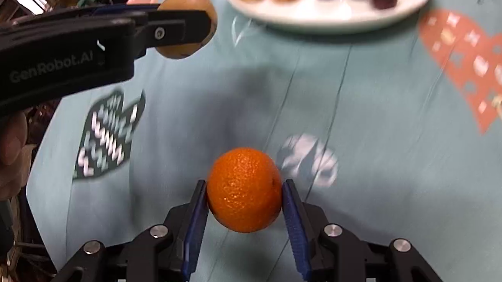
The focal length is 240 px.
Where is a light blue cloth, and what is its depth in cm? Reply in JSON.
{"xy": [376, 138], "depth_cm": 15.0}
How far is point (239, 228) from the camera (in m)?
0.107
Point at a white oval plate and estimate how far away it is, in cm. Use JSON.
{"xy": [353, 19], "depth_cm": 15.7}
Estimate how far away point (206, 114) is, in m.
0.216
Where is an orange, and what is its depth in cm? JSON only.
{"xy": [245, 190], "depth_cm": 10.4}
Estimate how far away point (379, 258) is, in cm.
6.4
